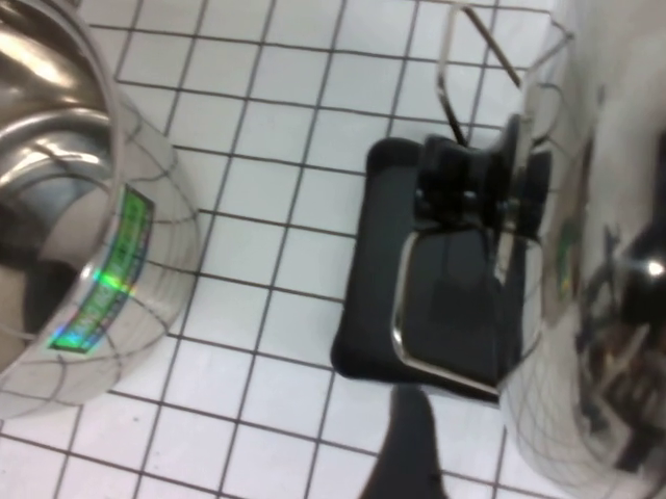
<question>Not the pixel distance, the real one: how far is the point at x=183, y=89 from the tray at x=375, y=269? A rough figure will do. Answer in a sentence.</question>
<answer>The real-world distance between the point at x=183, y=89 and the tray at x=375, y=269 is approximately 183mm.</answer>
<question>So is the point at x=36, y=92 further from the camera than 160mm, would you say?</question>
<answer>Yes.</answer>
<question>Depth estimate for the tray at x=375, y=269, please. A rough figure will do. Answer in a sentence.</question>
<answer>The distance between the camera and the tray at x=375, y=269 comes out to 379mm.</answer>
<question>What distance is the point at x=76, y=261 from the camera at? A rough figure will do. Answer in a sentence.</question>
<answer>From the lens, the point at x=76, y=261 is about 407mm away.</answer>
<question>How far away does the point at x=266, y=135 sit from the point where this was shot? A rough figure will do. Answer in a sentence.</question>
<answer>In this image, the depth of the point at x=266, y=135 is roughly 411mm.</answer>
<question>Give me the range from the camera to the point at x=266, y=335. A rough figure will do. Answer in a sentence.</question>
<answer>In this image, the depth of the point at x=266, y=335 is roughly 378mm.</answer>
